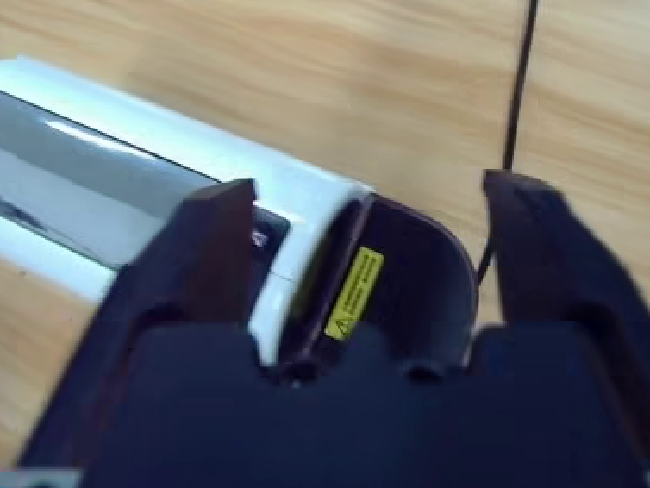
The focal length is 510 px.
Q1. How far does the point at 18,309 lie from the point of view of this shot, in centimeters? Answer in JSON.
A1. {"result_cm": 47.9}

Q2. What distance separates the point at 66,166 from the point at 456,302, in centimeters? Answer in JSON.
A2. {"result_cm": 18.2}

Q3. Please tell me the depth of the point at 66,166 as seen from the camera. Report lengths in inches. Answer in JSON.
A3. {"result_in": 8.9}

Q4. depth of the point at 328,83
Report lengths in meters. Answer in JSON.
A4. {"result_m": 0.440}

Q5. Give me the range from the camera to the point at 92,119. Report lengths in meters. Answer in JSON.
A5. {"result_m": 0.234}

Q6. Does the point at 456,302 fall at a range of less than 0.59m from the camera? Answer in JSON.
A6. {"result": true}

